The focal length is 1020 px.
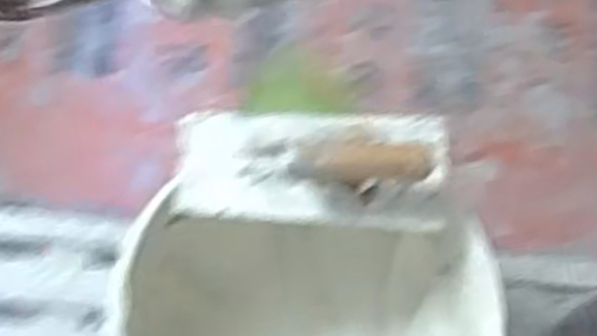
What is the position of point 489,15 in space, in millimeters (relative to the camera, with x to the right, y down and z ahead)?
(445, -356, 2410)

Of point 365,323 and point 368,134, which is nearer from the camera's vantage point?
point 368,134

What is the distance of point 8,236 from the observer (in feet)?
3.783

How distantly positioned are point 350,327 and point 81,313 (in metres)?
0.321

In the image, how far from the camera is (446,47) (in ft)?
7.820

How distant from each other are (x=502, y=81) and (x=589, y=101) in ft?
0.696

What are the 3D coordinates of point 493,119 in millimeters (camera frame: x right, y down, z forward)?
(442, -111, 2349)

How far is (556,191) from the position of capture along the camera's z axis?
2.295 metres

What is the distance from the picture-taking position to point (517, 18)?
2.400 meters

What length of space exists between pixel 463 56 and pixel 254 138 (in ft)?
5.364

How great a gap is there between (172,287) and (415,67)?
58.71 inches

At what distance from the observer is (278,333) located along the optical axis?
997 millimetres

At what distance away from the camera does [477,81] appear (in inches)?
93.40

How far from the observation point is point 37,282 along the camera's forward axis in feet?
3.742

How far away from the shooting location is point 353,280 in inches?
40.13

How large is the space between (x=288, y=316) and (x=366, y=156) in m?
0.293

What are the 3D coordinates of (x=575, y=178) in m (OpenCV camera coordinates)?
(0.616, 0.022, 2.323)

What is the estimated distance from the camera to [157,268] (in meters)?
0.970

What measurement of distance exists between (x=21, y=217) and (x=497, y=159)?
139.2 cm
